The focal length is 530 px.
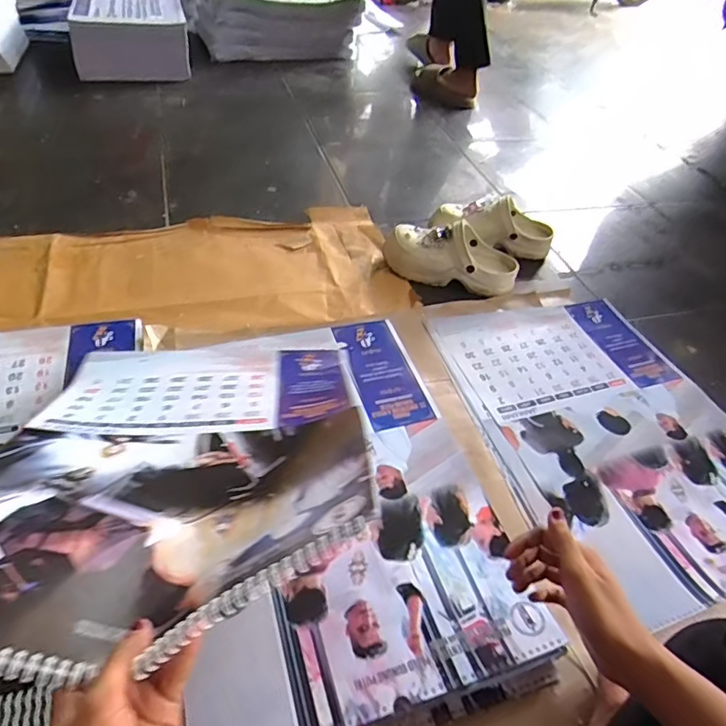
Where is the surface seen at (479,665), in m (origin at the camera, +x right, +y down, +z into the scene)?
(0.116, 0.301, 0.529)

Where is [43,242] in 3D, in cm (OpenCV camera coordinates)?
(-59.8, -22.6, 98.5)

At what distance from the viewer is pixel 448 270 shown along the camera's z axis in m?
0.987

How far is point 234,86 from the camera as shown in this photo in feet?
5.532

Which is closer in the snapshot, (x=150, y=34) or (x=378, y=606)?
(x=378, y=606)

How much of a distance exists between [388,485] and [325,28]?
1713mm

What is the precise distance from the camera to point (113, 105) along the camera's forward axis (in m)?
1.486

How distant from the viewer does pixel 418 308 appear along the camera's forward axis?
95.2cm

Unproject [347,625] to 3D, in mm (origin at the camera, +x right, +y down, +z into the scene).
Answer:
(-16, 270, 547)

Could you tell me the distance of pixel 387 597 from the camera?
22.52 inches

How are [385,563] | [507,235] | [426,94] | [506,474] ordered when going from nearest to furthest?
[385,563], [506,474], [507,235], [426,94]

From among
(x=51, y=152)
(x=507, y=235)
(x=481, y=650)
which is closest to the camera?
(x=481, y=650)

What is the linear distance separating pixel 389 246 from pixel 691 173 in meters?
1.115

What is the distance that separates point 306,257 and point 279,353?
290mm

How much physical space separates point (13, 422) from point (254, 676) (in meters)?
0.475

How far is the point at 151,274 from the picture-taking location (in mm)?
949

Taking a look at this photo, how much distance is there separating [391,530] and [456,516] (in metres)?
0.085

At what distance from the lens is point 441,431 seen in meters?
0.732

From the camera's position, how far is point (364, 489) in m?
0.376

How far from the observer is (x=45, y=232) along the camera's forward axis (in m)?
1.006

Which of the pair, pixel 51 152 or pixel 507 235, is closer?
pixel 507 235

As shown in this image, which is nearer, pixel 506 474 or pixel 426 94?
pixel 506 474

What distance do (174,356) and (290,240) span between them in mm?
387
